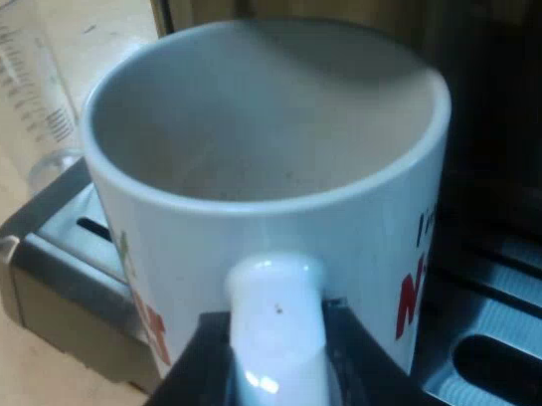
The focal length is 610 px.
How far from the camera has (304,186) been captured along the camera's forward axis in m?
0.18

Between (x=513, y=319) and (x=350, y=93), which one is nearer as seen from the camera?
(x=350, y=93)

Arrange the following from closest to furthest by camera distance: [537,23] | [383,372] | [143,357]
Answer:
[383,372] < [537,23] < [143,357]

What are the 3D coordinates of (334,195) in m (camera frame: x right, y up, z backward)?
(0.011, 0.001, -0.108)

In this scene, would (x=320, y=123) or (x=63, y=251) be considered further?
(x=63, y=251)

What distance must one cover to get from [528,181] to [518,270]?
36 mm

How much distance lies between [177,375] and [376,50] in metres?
0.10

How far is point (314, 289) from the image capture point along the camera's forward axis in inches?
4.20

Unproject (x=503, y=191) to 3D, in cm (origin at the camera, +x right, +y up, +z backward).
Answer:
(9.0, 0.4, -23.5)

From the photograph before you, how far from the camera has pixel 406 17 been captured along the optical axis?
0.663 ft

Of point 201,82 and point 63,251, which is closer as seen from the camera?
point 201,82

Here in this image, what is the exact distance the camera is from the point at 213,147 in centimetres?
17.3

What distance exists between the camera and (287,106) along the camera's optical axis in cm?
17.2

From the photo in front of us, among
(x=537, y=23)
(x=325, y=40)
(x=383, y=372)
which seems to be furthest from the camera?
(x=537, y=23)

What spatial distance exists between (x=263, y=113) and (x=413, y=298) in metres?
0.07

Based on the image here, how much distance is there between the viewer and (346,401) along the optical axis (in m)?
0.08

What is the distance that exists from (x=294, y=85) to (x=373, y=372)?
0.10m

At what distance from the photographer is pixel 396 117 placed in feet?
0.50

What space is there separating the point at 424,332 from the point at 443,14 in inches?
4.10

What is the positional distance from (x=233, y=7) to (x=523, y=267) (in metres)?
0.15

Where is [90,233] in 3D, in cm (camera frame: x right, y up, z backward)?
(-7.3, -1.2, -24.7)

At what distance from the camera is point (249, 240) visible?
0.11 metres

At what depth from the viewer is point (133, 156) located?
0.15 meters
